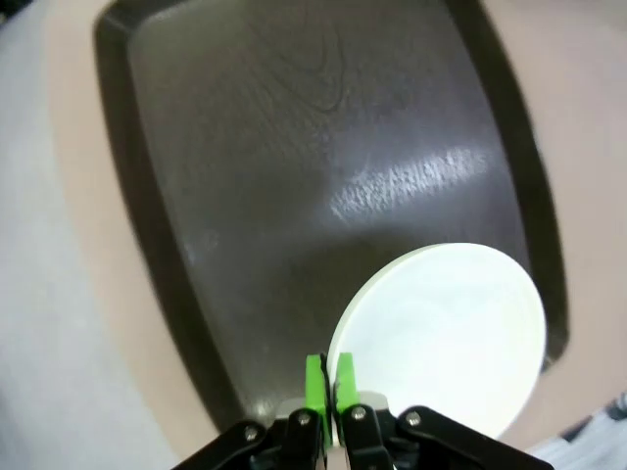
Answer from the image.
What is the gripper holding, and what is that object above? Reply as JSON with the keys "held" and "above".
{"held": "round white dish", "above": "dark tray"}
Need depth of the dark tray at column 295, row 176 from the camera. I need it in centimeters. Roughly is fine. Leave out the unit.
24
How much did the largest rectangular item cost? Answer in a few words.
Can't tell from the photo.
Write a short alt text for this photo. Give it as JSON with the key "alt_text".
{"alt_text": "A gripper with bright green fingertips at the edge of a round white dish over a dark rectangular tray."}
